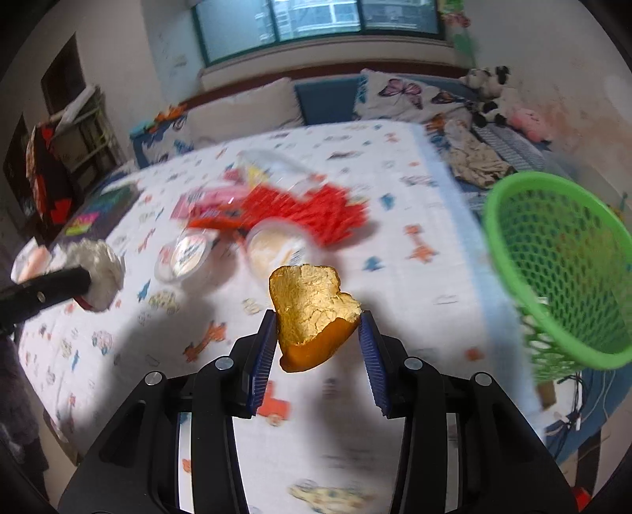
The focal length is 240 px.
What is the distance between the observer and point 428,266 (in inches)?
7.88

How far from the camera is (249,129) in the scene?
3.372ft

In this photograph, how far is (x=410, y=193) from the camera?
0.911ft

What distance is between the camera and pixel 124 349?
0.592 ft

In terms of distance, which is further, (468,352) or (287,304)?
(468,352)

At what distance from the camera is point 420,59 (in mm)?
1268

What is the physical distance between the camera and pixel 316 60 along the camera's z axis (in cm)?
138.3

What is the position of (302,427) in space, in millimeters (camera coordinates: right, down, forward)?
(-10, 110, 128)

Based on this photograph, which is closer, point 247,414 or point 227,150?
point 247,414

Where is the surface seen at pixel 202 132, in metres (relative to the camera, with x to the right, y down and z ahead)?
(-0.600, -0.639, 1.053)

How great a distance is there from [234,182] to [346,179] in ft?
0.546

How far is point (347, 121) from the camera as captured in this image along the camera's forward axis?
1083 millimetres

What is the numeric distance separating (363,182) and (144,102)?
1776 millimetres

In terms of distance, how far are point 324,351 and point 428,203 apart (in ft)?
0.736

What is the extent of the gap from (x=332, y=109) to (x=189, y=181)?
927mm

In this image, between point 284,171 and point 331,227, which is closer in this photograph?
point 331,227

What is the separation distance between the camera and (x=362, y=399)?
136 mm

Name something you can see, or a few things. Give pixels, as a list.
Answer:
- green basket (561, 273)
